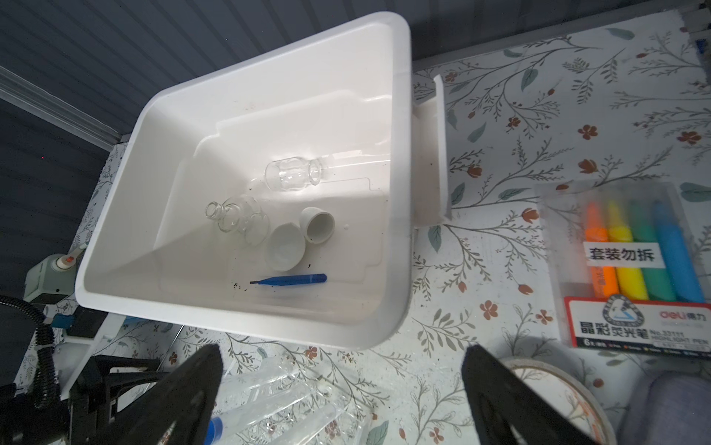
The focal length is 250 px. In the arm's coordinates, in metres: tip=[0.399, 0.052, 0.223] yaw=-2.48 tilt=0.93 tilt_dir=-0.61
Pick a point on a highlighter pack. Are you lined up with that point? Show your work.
Highlighter pack: at (628, 275)
Spot straight below the gripper: (367, 351)
Offset right in the picture ≈ 0.191 m
Offset up in the picture ≈ 0.049 m
Picture right, in the arm's axes = (cos(yaw), sin(yaw)) = (cos(-2.48), sin(-2.48)) = (-0.789, -0.614)
Picture up, in the arm's axes = (-sin(yaw), cos(yaw)) = (0.614, -0.789)
Move = offset right × picture right + offset up × picture up = 0.191 × (-0.789, -0.614) + 0.049 × (0.614, -0.789) = (-0.121, -0.156) m
Target = tip + move = (0.399, 0.052) + (-0.121, -0.156) = (0.278, -0.104) m
Distance to move = √((-0.121)² + (-0.156)²) = 0.197 m
Lined up (within 0.02 m)? 0.197 ≥ 0.02, so no
